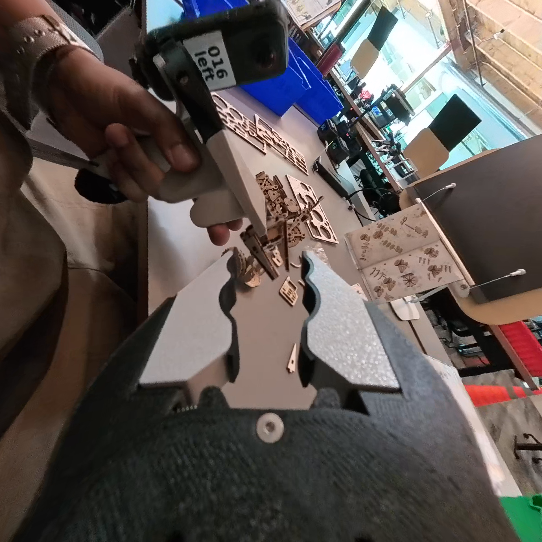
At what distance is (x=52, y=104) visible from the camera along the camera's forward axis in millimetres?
165

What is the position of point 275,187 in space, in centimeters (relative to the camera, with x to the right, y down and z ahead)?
(0.8, -12.9, 35.4)

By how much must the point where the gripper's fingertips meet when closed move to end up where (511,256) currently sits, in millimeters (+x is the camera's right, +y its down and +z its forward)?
(440, -12, 263)

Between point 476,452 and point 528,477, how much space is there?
4.745 metres

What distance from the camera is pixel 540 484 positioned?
2907 mm

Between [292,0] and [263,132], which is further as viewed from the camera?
[292,0]

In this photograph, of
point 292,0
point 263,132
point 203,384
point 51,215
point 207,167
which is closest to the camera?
point 203,384

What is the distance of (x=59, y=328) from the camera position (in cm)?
18.2

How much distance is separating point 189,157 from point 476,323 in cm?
209.9

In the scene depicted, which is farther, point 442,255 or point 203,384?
point 442,255

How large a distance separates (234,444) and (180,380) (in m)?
0.024

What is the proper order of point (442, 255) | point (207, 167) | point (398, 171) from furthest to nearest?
1. point (398, 171)
2. point (442, 255)
3. point (207, 167)

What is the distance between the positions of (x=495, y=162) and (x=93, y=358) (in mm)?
756

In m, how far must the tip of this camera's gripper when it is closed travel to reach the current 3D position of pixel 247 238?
0.017

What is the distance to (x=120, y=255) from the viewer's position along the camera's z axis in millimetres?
286

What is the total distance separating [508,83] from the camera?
4444 millimetres

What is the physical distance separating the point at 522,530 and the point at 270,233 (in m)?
0.408

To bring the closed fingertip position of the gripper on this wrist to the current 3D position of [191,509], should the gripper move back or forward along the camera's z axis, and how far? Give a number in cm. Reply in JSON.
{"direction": "back", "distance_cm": 11.3}

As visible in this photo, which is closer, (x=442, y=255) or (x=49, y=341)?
(x=49, y=341)

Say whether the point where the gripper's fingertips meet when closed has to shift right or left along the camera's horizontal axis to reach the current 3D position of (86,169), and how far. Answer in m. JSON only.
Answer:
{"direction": "left", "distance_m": 0.140}

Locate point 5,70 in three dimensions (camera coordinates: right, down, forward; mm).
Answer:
(-181, -137, 156)

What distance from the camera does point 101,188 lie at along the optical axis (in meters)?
0.177

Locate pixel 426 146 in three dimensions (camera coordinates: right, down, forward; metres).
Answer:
(1.201, -0.957, 1.754)

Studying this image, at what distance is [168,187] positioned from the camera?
0.150m

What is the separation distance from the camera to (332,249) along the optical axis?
18.38 inches

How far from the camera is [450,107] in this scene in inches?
62.93

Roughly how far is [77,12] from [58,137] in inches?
40.18
